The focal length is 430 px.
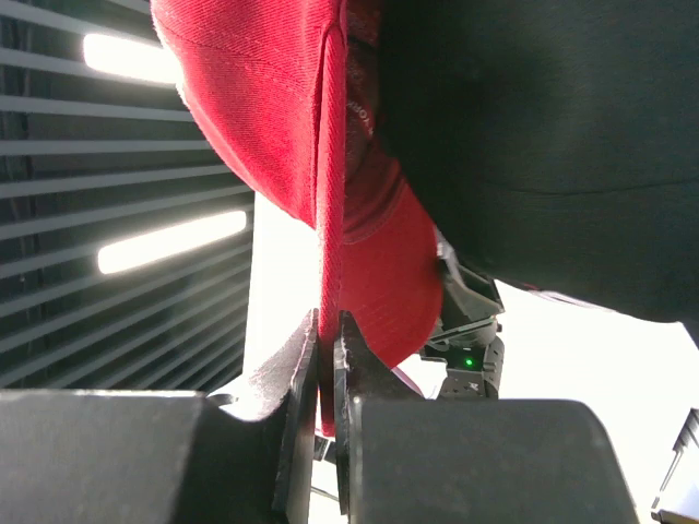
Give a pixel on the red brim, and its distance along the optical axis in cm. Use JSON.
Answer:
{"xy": [328, 218], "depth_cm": 11.1}

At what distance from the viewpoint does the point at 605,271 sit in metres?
0.126

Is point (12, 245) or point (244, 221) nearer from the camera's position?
point (12, 245)

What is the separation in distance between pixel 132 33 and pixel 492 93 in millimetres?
2220

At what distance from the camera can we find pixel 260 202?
961mm

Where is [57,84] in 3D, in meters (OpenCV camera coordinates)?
(-1.112, -0.700, 1.607)

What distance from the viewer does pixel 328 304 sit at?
117 millimetres

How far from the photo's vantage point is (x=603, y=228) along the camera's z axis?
0.116 m

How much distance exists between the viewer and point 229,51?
0.115 metres

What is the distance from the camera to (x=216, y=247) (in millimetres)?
2795

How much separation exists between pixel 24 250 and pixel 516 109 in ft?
6.694

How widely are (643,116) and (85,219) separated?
6.951ft

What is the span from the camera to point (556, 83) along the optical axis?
10.4 centimetres

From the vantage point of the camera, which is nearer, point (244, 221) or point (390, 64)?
point (390, 64)

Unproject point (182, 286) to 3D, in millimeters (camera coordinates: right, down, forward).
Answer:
(-1011, 108, 2585)

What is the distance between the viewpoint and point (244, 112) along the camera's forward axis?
0.414ft

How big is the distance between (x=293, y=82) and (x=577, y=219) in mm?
86

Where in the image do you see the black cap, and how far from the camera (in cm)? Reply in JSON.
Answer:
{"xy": [546, 131], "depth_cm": 11.0}

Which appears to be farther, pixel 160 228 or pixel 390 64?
pixel 160 228
